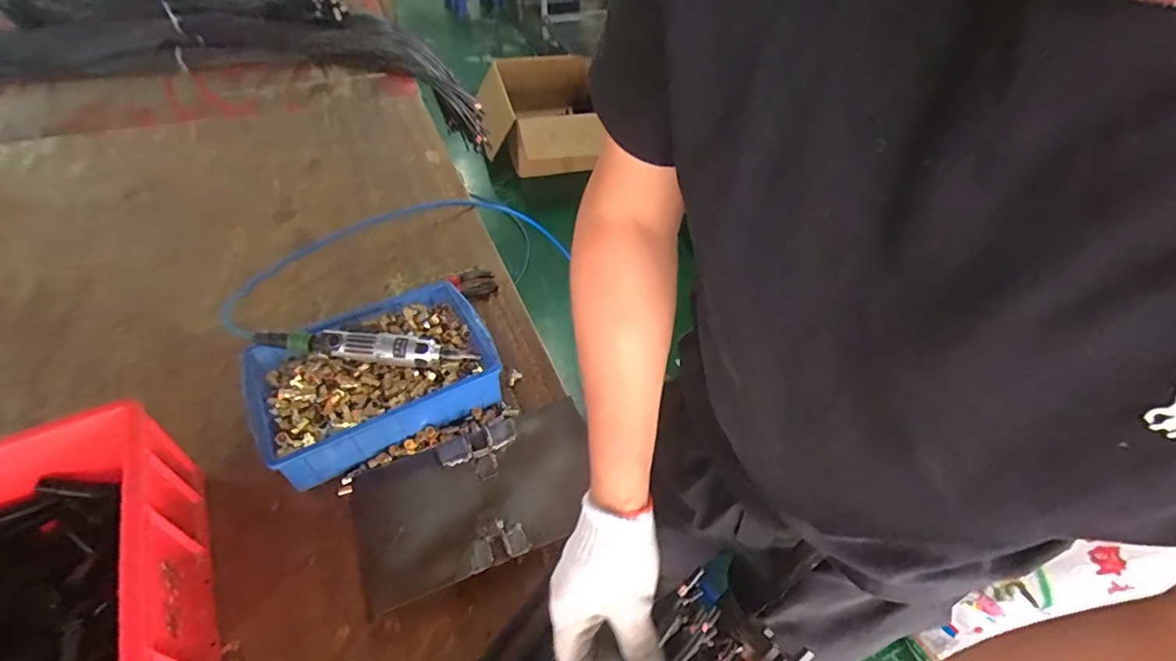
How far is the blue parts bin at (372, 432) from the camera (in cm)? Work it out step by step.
Edge pixels: (249, 429), (495, 343)
True span ≈ 35.3 cm
Span in pixels = √((495 - 249)² + (429 - 343)²) = 261 px
Focal length ≈ 520 px
Distance = focal length · true span / span in pixels = 520 · 35.3 / 261 = 70.3 cm
